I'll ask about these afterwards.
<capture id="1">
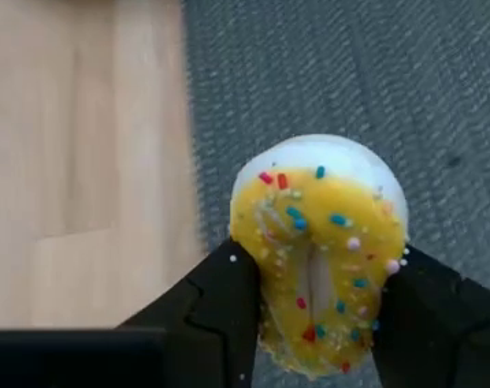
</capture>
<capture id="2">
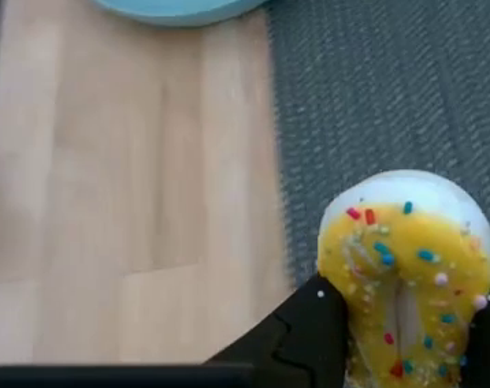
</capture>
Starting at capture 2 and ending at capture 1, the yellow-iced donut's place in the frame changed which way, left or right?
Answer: Left.
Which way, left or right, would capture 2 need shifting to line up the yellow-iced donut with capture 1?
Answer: Left.
